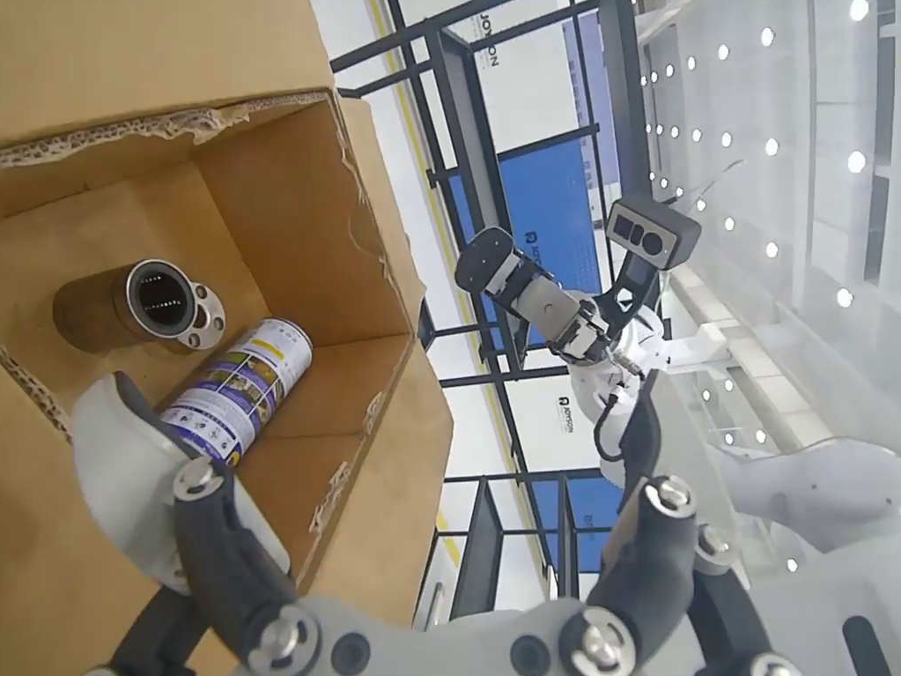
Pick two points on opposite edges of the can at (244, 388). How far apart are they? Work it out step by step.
True span ≈ 6.4 cm
Edges: (209, 363), (274, 411)
Span in pixels = √((274 − 209)² + (411 − 363)²) = 81 px
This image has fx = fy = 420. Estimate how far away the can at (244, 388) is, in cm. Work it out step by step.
Distance = focal length × true span / span in pixels = 420 × 6.4 / 81 = 33.2 cm
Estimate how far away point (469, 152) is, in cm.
89.9
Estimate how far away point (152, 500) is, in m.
0.076
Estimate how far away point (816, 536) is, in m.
0.471
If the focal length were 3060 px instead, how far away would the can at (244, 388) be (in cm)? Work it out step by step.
Distance = focal length × true span / span in pixels = 3060 × 6.4 / 81 = 241.8 cm
